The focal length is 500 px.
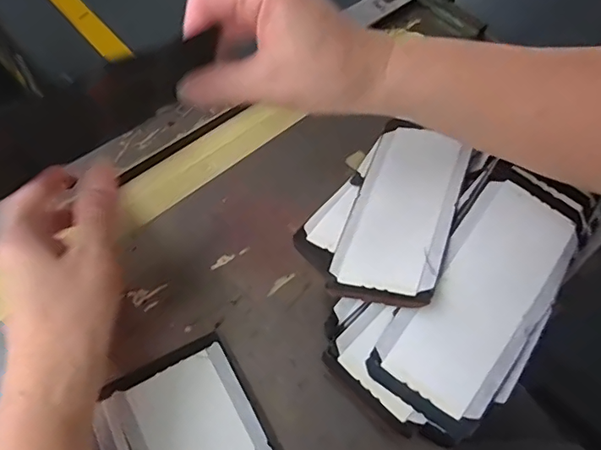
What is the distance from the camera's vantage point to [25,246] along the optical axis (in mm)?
240

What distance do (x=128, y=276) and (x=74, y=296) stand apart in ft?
0.32

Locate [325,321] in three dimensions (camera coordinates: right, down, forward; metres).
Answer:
(0.016, 0.062, 0.323)

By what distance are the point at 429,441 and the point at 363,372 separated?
5.3 cm

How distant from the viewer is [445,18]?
1.695 feet

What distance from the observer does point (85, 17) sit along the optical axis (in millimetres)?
1844

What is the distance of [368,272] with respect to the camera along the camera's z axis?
0.32 m

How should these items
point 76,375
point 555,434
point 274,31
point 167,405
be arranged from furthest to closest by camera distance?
point 555,434 → point 167,405 → point 274,31 → point 76,375

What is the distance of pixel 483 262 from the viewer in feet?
1.03

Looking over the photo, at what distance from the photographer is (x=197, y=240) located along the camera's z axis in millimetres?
370

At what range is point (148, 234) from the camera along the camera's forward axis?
35.0 cm

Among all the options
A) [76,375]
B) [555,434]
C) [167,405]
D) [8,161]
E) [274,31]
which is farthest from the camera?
[555,434]

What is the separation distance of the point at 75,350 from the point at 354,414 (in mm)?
165

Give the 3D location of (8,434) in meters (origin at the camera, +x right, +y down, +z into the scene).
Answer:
(-0.124, 0.089, 0.206)

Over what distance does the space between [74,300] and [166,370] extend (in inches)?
3.29

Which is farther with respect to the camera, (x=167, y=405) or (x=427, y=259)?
(x=427, y=259)

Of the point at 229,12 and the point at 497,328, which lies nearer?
the point at 229,12

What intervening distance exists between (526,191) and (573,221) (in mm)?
35

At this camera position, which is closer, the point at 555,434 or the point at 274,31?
the point at 274,31

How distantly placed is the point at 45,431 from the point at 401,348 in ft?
0.64

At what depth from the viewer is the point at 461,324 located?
0.994ft

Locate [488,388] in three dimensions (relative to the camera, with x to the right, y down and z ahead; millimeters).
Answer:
(108, 94, 291)

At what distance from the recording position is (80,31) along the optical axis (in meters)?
1.82
